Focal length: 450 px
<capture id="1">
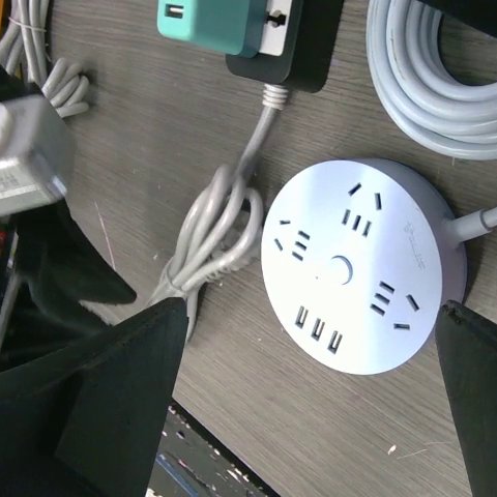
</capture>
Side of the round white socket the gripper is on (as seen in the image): left
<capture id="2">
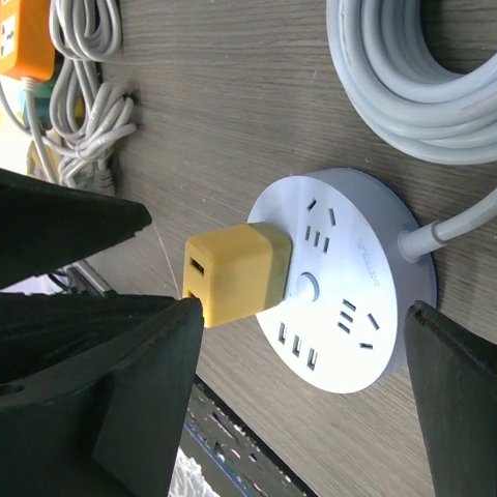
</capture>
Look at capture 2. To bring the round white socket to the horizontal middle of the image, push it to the left.
